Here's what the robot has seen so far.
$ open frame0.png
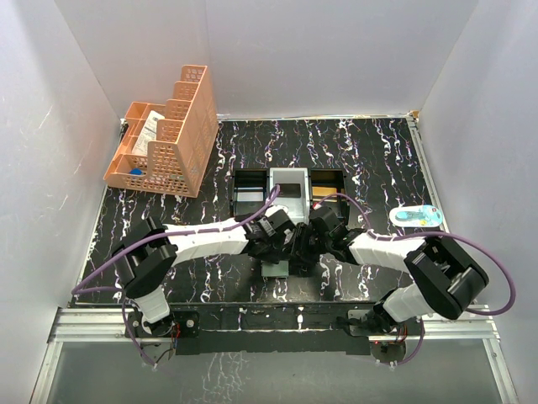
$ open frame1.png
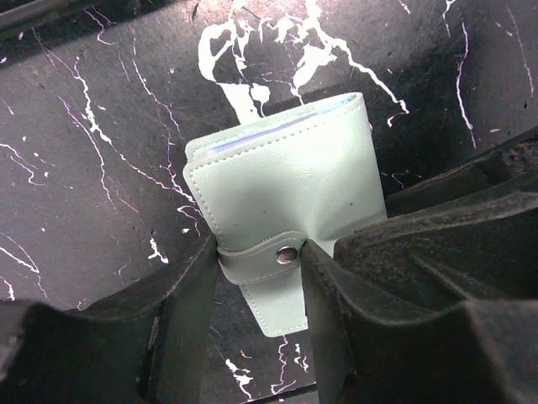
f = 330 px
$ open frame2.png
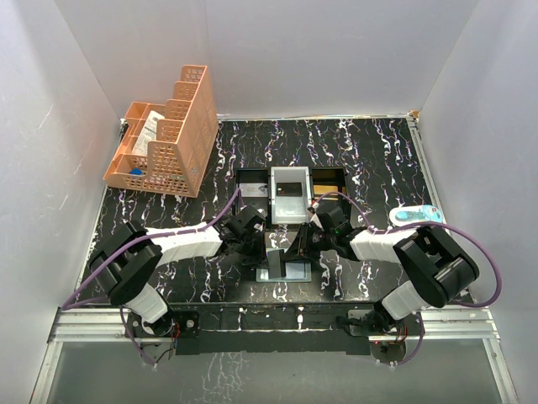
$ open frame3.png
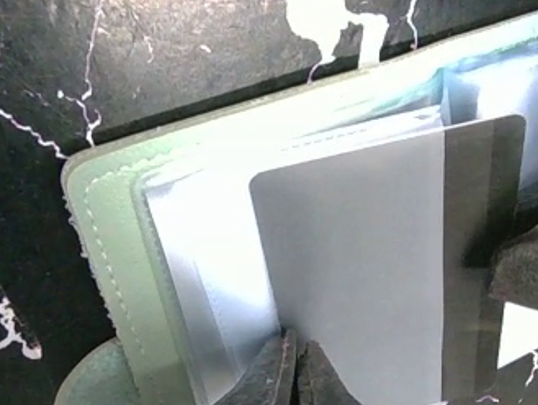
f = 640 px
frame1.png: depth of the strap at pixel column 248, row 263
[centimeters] Around 14.6 cm.
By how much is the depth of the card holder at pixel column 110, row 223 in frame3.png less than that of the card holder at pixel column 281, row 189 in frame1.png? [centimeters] 2.2 cm.
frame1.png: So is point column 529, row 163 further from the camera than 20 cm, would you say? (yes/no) No.
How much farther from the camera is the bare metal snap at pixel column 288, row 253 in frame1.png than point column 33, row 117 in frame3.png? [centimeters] 4.3 cm.
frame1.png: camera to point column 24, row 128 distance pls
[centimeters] Around 13.6 cm.
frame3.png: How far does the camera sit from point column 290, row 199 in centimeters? Around 12.4 cm.
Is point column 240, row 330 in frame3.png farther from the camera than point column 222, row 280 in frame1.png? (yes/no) No.
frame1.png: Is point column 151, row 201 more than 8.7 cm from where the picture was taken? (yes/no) Yes.
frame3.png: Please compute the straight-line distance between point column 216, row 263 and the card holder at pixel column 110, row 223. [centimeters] Around 2.3 cm.
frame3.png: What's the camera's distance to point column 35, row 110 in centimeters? Around 10.2 cm.
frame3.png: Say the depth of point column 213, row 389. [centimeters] Around 14.1 cm.
